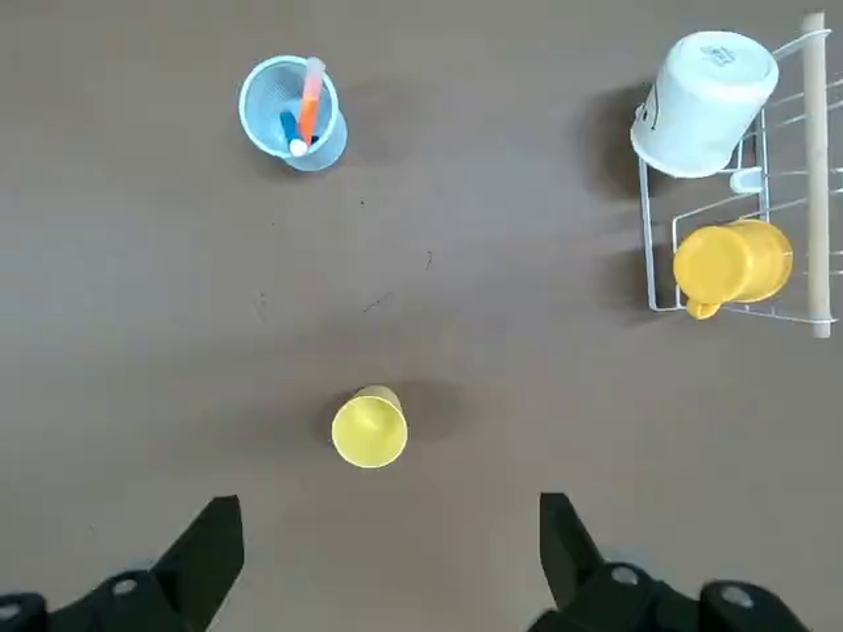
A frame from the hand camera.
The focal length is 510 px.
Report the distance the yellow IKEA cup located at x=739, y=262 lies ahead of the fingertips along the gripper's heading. 267 mm.
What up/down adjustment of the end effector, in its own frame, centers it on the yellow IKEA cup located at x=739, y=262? Up: 70 mm.
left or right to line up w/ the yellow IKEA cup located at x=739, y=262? Right.
